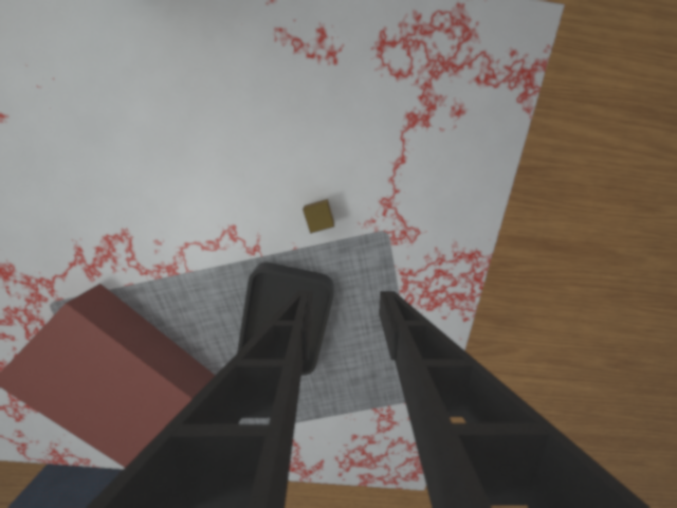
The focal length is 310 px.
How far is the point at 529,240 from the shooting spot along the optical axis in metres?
1.165

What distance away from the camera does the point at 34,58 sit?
35.8 centimetres

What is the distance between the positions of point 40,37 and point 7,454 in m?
0.665

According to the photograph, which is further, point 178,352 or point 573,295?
point 573,295

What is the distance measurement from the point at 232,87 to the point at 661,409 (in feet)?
6.933

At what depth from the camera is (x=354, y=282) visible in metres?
0.451

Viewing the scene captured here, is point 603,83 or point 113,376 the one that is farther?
point 603,83

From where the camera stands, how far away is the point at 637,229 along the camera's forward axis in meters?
1.157

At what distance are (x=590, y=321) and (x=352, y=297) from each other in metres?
1.312

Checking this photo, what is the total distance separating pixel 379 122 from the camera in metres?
0.385

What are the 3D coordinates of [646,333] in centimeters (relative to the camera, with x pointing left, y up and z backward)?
(-127.5, -33.0, -130.1)

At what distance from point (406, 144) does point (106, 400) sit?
0.531 metres

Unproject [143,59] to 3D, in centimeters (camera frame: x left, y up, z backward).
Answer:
(22.3, 22.2, -36.0)

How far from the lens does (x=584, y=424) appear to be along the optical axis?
57.16 inches

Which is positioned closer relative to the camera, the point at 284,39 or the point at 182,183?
the point at 284,39

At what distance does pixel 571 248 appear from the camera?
46.34 inches

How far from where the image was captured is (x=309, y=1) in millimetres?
345
